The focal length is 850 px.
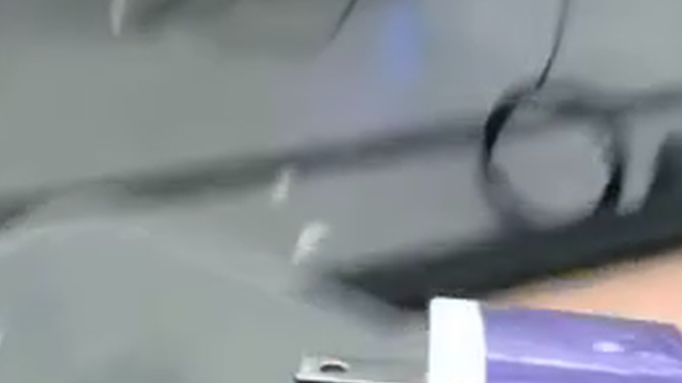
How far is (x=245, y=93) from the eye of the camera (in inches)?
79.13

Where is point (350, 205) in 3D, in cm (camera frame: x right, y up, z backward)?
(2.3, -3.1, -172.6)

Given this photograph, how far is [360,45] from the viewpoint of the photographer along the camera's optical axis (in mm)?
2172

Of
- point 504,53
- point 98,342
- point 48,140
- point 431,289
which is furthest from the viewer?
point 504,53

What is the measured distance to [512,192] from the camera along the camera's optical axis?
1735 mm

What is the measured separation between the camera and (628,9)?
91.41 inches

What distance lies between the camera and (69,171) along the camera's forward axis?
5.919 feet

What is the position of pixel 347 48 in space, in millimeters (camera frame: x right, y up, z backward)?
(24, 349, -2160)

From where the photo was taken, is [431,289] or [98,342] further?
[431,289]

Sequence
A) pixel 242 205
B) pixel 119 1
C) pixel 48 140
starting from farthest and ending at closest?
pixel 119 1, pixel 48 140, pixel 242 205

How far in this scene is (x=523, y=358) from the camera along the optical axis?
9.6 centimetres

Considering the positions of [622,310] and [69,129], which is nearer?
[622,310]

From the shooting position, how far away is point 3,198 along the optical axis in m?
1.751

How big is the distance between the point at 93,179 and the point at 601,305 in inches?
61.54

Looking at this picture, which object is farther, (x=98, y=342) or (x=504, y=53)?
(x=504, y=53)

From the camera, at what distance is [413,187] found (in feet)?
5.779

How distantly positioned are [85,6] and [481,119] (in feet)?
3.528

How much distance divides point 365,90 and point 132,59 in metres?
0.559

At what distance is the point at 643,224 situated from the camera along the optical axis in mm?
358

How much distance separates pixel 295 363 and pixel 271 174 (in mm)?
1541

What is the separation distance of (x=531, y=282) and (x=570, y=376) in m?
0.260

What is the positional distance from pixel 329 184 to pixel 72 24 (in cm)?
87.7

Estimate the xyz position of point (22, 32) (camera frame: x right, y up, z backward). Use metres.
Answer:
(-0.751, 0.374, -2.217)
